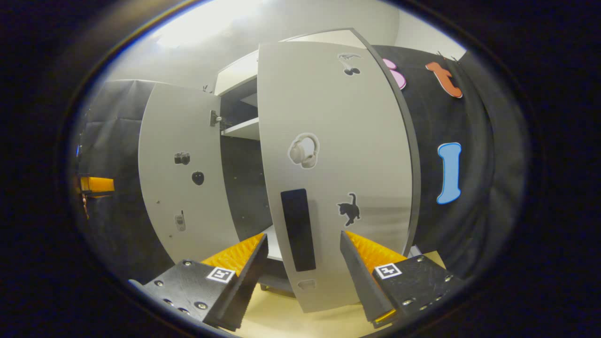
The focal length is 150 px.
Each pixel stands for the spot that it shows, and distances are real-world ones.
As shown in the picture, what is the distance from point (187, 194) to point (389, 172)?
44.7 cm

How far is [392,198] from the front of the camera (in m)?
0.23

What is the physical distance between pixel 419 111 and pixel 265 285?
104.6cm

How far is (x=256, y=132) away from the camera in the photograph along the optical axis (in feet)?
1.58

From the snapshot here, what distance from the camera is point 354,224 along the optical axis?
0.783 ft

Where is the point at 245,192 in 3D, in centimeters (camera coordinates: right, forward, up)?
(-20.3, 51.8, -8.3)

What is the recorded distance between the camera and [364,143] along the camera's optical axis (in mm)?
231

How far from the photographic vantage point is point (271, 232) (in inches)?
22.46

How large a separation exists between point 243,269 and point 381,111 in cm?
30.8

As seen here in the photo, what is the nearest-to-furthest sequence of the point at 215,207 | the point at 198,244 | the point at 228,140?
the point at 198,244
the point at 215,207
the point at 228,140

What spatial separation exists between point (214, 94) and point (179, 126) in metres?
0.22

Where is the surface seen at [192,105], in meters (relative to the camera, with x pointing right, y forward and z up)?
(-0.312, 0.311, 0.218)

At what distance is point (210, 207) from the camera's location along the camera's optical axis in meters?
0.36

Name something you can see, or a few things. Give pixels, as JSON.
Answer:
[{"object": "dark handle", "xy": [297, 230]}]

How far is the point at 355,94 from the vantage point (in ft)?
0.74

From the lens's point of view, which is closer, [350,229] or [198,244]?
[350,229]

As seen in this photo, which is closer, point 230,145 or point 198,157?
point 198,157

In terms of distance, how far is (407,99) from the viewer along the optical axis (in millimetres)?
495
